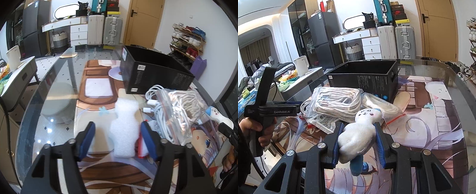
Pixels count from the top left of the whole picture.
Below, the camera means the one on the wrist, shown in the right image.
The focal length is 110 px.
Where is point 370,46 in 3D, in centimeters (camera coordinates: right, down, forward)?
(25.4, -96.7, 186.8)

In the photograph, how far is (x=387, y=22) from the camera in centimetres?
149.6

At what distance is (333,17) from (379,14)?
1221mm

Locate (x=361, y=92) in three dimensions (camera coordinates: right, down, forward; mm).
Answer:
(8, -9, 212)

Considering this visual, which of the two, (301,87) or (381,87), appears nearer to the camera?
(381,87)

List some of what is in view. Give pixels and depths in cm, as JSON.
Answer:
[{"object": "printed mat", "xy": [431, 117], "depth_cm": 17.5}, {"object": "kettle", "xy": [301, 65], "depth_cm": 108.7}, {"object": "white plush toy", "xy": [358, 135], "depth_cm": 9.3}]

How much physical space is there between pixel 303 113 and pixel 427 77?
40.4 cm

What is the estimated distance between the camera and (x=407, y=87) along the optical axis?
29.1 centimetres

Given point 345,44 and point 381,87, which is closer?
point 381,87

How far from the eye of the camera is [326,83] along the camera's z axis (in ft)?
1.472

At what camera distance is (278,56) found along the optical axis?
2.738 metres

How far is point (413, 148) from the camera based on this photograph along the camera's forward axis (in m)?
0.135

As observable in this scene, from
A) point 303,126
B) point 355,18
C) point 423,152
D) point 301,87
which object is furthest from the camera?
point 355,18

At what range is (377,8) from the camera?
4.538 feet

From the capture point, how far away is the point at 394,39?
160.8 cm

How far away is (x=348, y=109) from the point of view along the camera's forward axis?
185mm

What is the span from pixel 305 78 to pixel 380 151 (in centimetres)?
110.3

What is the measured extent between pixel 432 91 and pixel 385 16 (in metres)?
1.863
